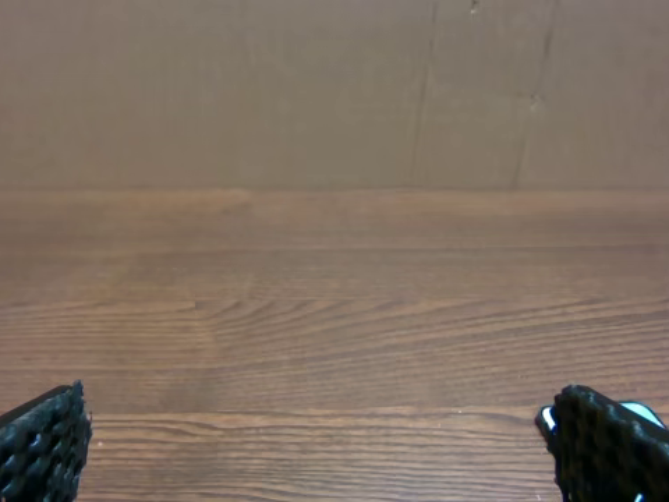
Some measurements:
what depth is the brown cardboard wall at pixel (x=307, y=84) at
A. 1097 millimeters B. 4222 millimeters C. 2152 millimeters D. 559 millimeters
D.
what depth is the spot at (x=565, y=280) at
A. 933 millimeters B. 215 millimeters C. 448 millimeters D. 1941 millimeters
C.
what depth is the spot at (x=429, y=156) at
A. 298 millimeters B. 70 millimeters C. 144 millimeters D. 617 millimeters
D.
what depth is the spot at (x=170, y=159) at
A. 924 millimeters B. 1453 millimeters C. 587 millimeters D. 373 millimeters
C.
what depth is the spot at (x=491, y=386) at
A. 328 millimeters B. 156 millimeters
A.
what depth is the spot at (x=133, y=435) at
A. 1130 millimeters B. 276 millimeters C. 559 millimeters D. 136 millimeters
B.
